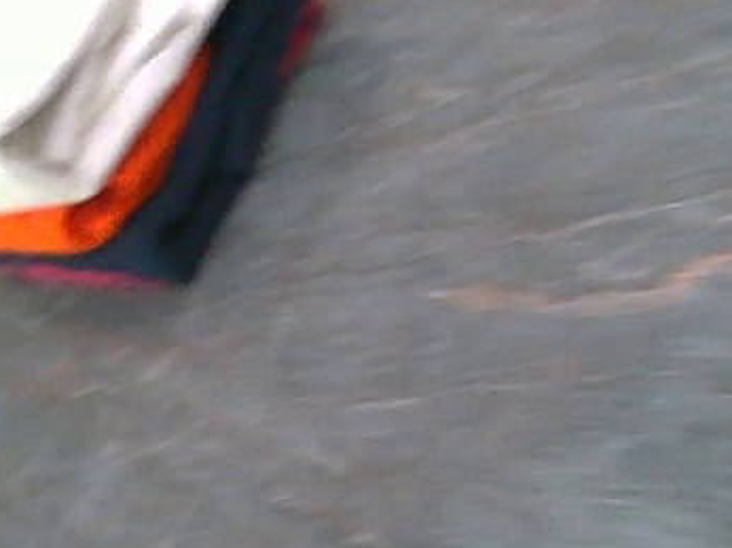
What is the direct line distance between the spot at (293, 320) and the t-shirts at pixel (68, 108)? Round it. 14 cm
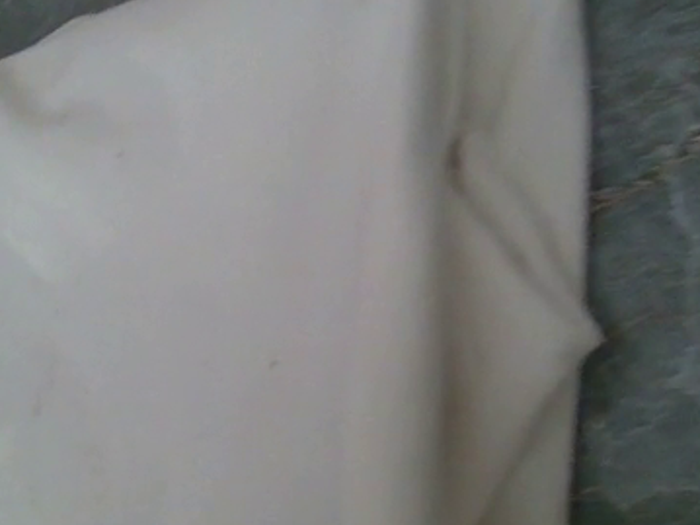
What is the direct line distance between the spot at (435, 326) and the white cloth at pixel (227, 360)? Round it. 4 cm
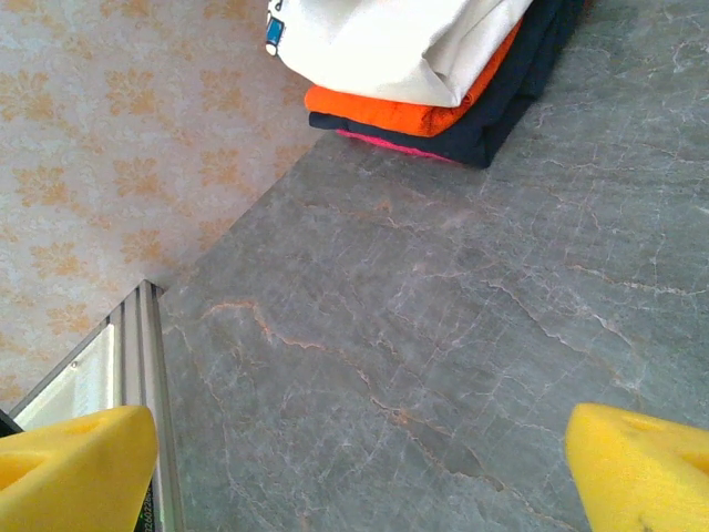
What is the direct line distance between the spot at (376, 472) and the frame rail at pixel (139, 366)? Round it. 33 cm
